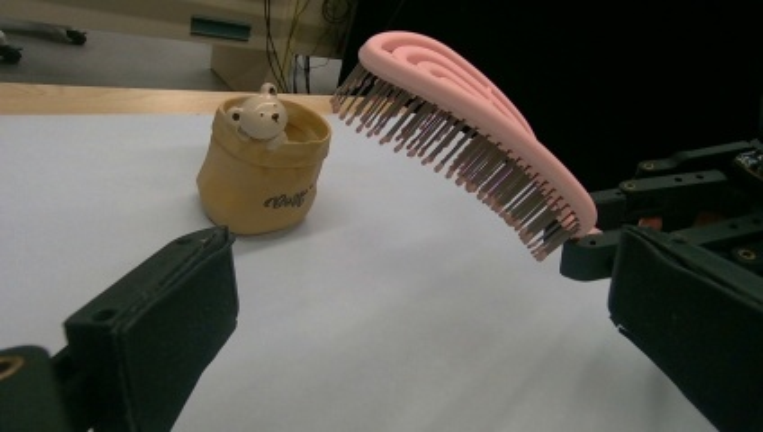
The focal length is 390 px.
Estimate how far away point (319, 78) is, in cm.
193.2
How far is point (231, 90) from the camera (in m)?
1.889
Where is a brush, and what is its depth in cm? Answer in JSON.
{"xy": [421, 103], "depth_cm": 13.2}
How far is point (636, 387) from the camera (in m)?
0.297
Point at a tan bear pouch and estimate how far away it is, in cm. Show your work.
Location: (256, 180)
Endpoints: (207, 151), (315, 182)
Size in the image = √((315 − 207)² + (182 − 151)²) = 112 px
True size ≈ 7.4 cm
Distance from the camera = focal length × true size / size in the image = 390 × 7.4 / 112 = 25.8 cm
